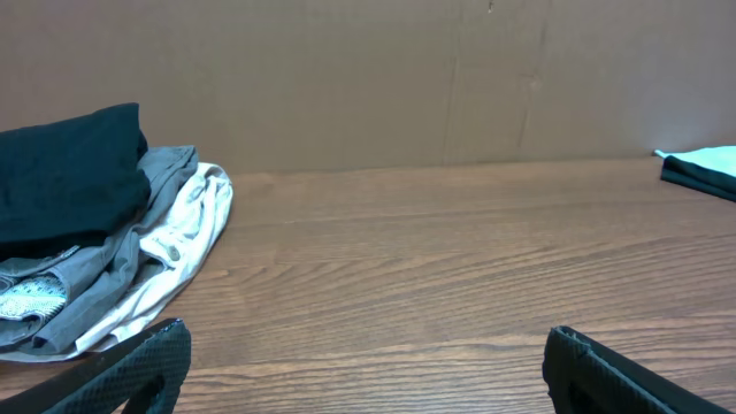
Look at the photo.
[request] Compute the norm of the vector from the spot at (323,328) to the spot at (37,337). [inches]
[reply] Approximately 8 inches.
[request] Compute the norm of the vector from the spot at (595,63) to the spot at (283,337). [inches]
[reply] Approximately 25 inches.
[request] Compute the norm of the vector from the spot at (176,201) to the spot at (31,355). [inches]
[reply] Approximately 7 inches.
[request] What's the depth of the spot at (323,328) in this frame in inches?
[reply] About 13 inches.
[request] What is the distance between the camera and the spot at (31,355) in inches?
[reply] Its depth is about 11 inches.
